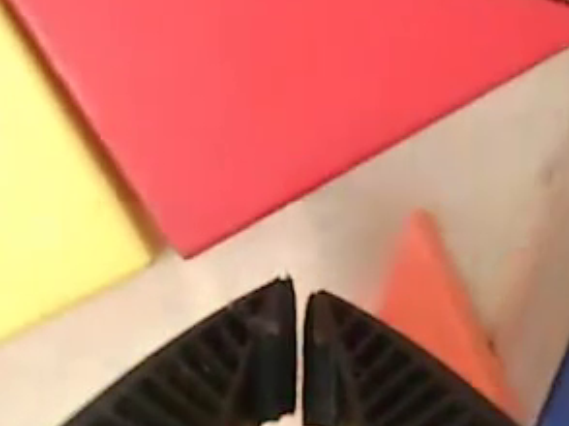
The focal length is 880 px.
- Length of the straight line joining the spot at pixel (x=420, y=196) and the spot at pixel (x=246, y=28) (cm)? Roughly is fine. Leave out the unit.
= 4
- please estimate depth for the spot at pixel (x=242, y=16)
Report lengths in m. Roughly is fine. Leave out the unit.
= 0.12
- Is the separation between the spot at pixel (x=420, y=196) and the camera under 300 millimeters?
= Yes
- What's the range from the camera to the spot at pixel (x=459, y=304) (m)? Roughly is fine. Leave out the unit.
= 0.13
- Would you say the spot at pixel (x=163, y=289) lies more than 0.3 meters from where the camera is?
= No
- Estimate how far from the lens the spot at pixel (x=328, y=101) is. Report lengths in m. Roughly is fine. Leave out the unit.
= 0.12
